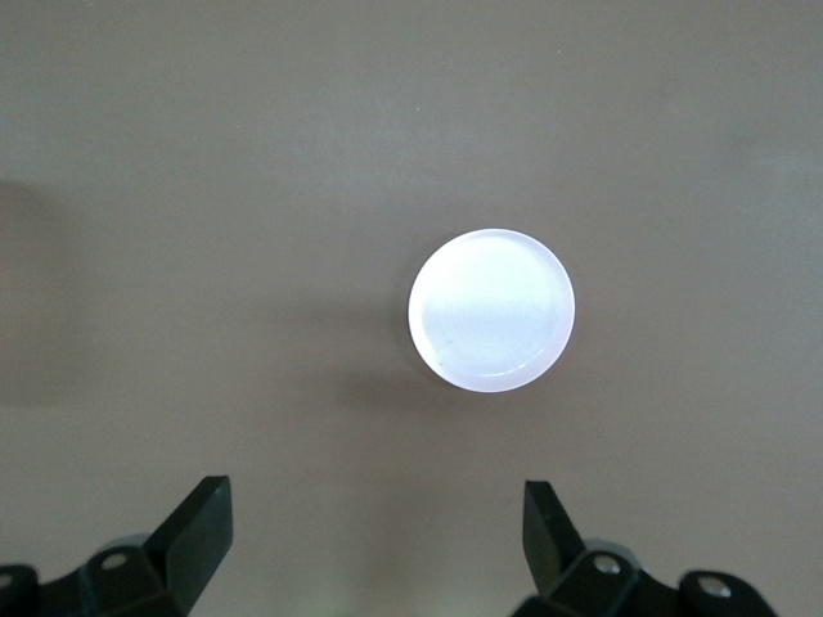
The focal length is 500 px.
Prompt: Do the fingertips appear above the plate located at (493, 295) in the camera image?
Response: No.

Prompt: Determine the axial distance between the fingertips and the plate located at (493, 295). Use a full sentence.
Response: Counting only the direction the gripper points, the plate is ahead of the jaw tips by 41 centimetres.

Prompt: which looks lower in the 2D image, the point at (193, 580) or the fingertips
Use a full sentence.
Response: In the 2D image, the point at (193, 580) appears lower than the fingertips.

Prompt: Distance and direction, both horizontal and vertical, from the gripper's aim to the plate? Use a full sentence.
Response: Centering the claw on the plate means moving it 10 centimetres to the right and 3 centimetres up.

